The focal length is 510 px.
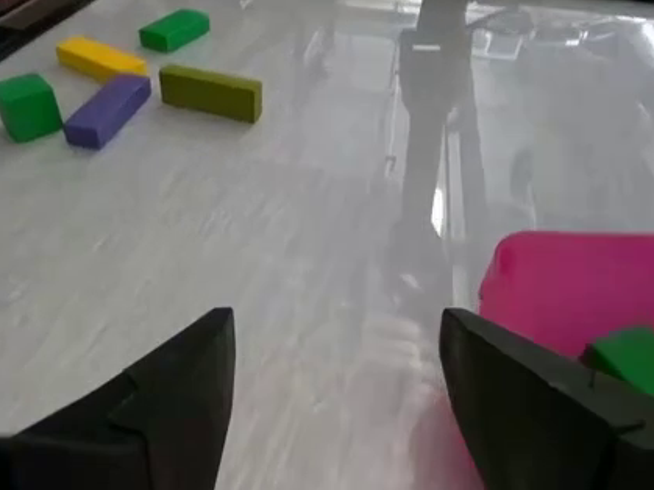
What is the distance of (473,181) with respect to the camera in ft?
1.07

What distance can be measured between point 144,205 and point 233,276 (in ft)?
0.25

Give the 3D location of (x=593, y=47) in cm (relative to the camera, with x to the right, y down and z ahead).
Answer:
(24.0, -17.9, 49.1)

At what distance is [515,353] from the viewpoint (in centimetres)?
8.5

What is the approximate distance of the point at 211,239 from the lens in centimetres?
27.1

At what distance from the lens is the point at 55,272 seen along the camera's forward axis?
24.5 cm

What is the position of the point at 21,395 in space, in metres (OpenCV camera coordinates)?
(-0.124, 0.061, 0.198)

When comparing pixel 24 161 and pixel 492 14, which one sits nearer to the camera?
pixel 24 161

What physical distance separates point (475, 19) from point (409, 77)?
0.15 meters

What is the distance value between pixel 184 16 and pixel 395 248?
0.32m

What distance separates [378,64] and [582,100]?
0.524 ft

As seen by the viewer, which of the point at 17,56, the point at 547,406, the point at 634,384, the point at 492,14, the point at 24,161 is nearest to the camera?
the point at 547,406

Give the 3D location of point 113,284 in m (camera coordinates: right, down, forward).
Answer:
(-0.104, 0.019, 0.244)

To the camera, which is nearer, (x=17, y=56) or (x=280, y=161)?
(x=280, y=161)

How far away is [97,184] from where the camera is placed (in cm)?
29.7

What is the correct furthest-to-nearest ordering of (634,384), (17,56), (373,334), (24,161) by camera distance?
(17,56)
(24,161)
(373,334)
(634,384)

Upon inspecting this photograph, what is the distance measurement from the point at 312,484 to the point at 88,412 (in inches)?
5.57

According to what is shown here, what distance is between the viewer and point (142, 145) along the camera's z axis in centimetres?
32.9

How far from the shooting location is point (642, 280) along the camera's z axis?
0.20 m

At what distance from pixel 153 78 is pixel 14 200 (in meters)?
0.16

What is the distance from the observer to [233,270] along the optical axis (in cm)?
25.6

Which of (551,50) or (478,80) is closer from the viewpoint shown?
(478,80)

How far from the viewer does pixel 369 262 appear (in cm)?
26.8
